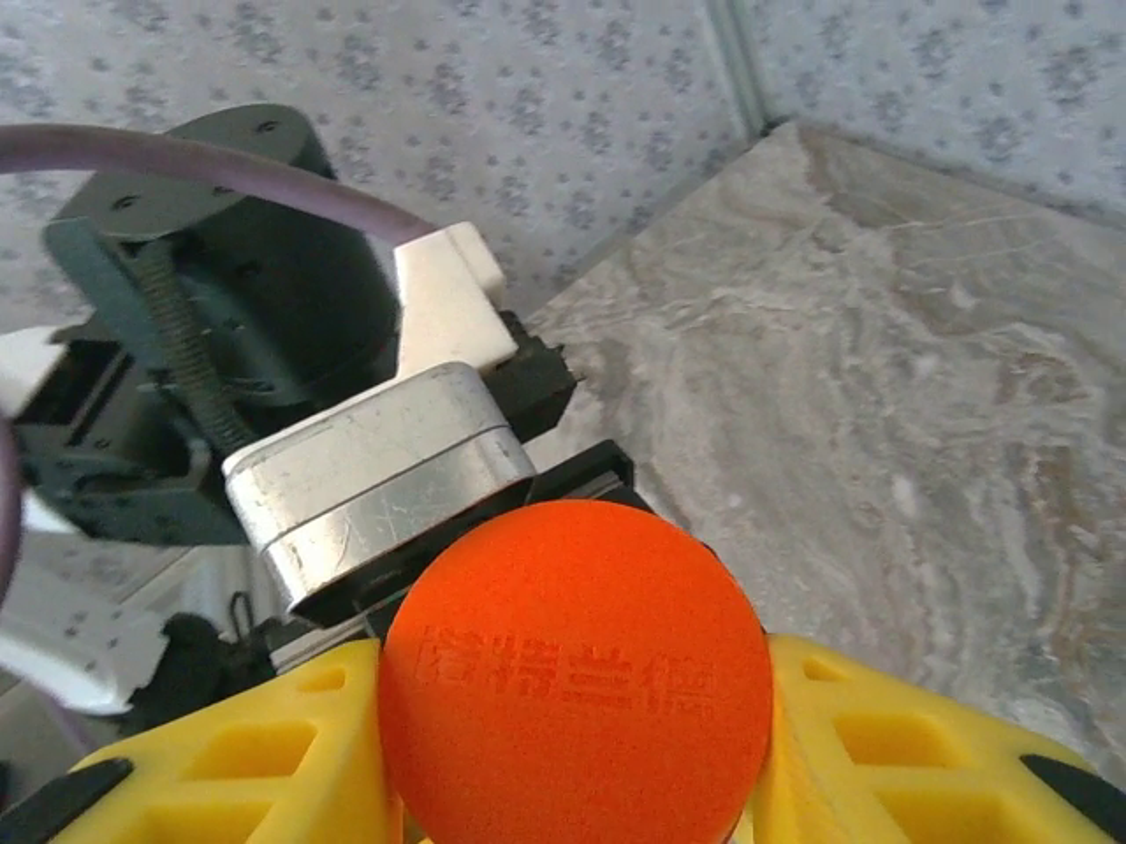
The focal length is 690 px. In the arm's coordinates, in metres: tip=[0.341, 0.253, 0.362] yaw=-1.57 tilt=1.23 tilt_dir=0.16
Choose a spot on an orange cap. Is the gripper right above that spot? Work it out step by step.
Orange cap: at (572, 660)
Spot straight below the gripper: (573, 682)
Offset right in the picture ≈ 0.006 m
Offset up in the picture ≈ -0.004 m
Picture right, in the arm's axes = (cos(yaw), sin(yaw)) = (cos(-1.57), sin(-1.57)) = (0.001, -1.000)
Picture up, in the arm's axes = (-sin(yaw), cos(yaw)) = (1.000, 0.001)
Move = offset right × picture right + offset up × picture up = 0.006 × (0.001, -1.000) + (-0.004) × (1.000, 0.001) = (-0.004, -0.006) m
Goal = tip + move = (0.341, 0.253) + (-0.004, -0.006) = (0.337, 0.247) m
Length of the move = √((-0.004)² + (-0.006)²) = 0.007 m
Lined up (within 0.02 m)? 0.007 < 0.02, so yes
